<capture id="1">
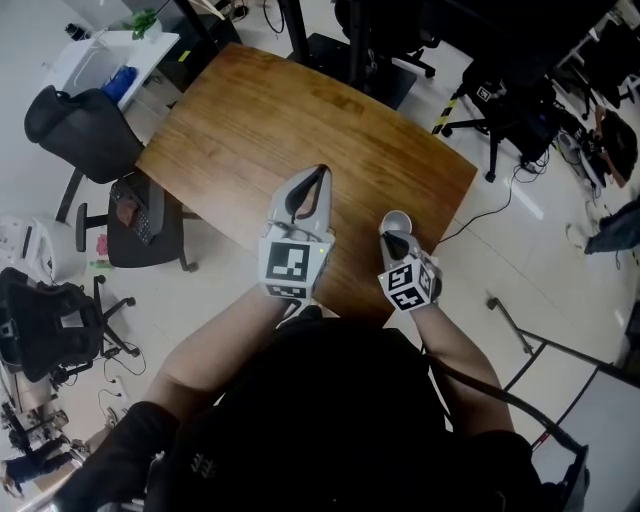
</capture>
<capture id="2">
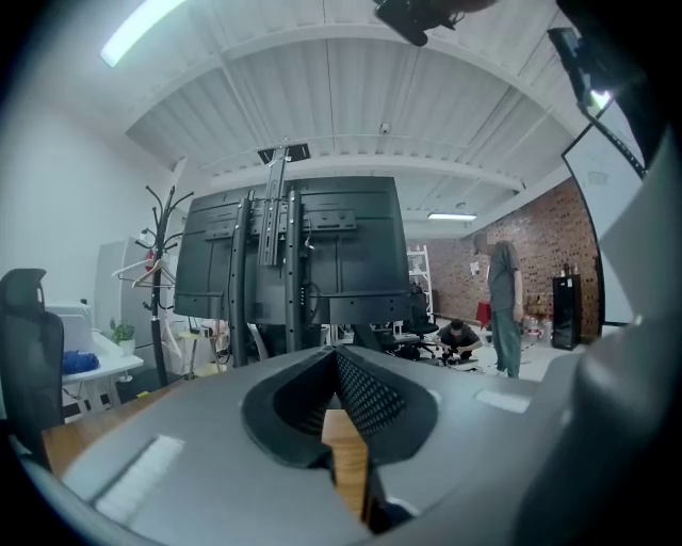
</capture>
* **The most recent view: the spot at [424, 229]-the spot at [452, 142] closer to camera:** spot at [452, 142]
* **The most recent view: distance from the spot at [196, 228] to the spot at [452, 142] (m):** 2.76
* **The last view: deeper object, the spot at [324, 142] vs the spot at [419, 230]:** spot at [419, 230]
